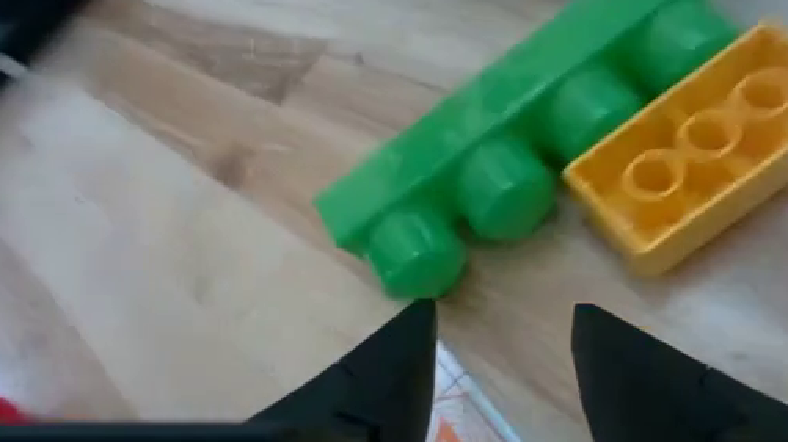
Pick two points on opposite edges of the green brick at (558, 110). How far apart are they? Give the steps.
Physical size ≈ 11.6 cm
Endpoints: (365, 258), (704, 1)
Size in pixels = √((704 - 365)² + (258 - 1)²) = 425 px
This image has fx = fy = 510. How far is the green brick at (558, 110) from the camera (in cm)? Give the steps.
Depth = focal length · physical size / size in pixels = 510 · 11.6 / 425 = 13.9 cm
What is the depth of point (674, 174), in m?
0.12
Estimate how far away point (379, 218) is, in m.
0.14
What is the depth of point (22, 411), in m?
0.21
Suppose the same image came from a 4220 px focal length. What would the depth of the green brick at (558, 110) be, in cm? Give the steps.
Depth = focal length · physical size / size in pixels = 4220 · 11.6 / 425 = 115.2 cm
